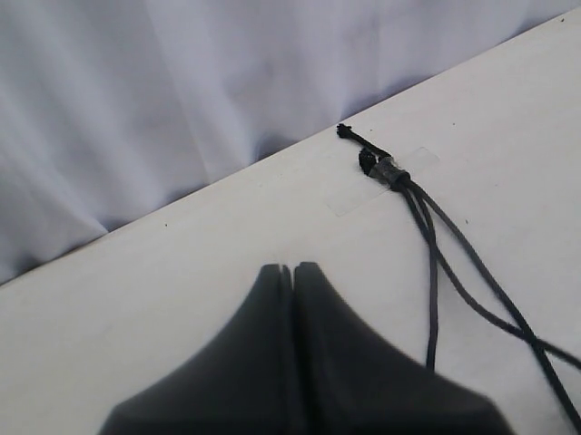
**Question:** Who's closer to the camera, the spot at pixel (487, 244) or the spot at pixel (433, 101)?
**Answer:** It looks like the spot at pixel (487, 244) is nearer.

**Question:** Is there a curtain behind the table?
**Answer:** Yes, there is.

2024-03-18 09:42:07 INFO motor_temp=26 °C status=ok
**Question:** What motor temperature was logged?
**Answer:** The logged motor temperature was 26 °C.

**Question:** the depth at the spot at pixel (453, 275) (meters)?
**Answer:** It's roughly 0.420 m from the lens.

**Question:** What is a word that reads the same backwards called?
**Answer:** It is called a palindrome.

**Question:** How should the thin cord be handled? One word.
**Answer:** Gently

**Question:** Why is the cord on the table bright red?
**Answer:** The cord isn't red; it's black.

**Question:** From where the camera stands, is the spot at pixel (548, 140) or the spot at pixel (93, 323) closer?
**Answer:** Looks like the spot at pixel (93, 323).

